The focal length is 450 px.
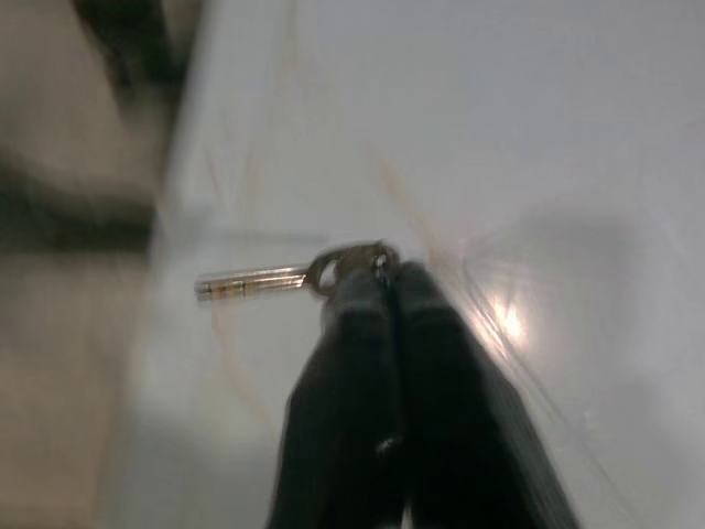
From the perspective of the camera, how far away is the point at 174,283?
0.577ft

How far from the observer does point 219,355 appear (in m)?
0.178

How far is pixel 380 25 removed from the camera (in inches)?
7.33

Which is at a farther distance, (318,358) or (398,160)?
(398,160)

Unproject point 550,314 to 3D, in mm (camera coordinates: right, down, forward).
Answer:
(93, 25, 209)

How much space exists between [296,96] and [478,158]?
0.083 m

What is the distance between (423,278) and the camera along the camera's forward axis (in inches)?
3.52

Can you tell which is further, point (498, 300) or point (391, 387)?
point (498, 300)

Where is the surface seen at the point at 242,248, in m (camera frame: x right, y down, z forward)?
(-0.044, -0.005, 0.178)

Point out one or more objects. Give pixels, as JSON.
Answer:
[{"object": "key", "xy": [260, 280]}]

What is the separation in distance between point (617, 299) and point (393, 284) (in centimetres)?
18.0

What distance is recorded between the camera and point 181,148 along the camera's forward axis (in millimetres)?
175

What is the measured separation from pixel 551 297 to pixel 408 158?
94mm

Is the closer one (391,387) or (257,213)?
(391,387)

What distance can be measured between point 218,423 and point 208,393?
13mm

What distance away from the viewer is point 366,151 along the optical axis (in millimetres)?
188

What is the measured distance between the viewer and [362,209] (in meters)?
0.188

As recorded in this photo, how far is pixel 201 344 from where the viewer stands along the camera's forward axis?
0.177 m
